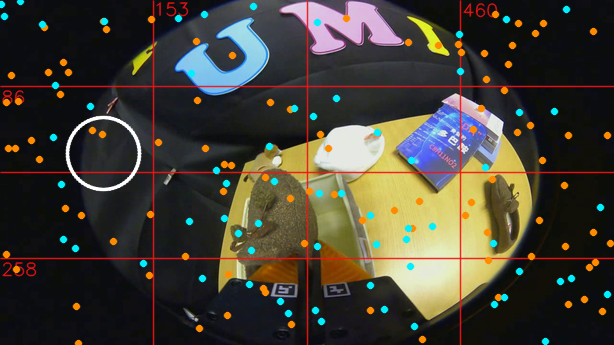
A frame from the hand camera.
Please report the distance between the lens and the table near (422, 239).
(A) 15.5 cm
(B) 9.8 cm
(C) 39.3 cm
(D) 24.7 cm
D
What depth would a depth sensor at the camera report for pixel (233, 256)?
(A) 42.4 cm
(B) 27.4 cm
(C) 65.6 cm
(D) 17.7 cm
A
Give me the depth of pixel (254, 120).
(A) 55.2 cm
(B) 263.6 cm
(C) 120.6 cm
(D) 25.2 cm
A
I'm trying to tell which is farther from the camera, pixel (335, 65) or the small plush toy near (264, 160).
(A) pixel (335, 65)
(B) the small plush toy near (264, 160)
B
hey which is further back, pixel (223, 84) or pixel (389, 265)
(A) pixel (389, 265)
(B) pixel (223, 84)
B
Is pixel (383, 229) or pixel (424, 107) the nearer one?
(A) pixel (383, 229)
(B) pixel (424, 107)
A
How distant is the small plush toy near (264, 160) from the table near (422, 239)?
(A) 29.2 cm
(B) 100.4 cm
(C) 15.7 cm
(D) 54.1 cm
D
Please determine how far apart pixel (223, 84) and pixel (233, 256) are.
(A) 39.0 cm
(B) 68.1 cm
B
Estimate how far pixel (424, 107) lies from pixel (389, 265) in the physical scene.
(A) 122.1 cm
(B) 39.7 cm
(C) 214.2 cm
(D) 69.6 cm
D
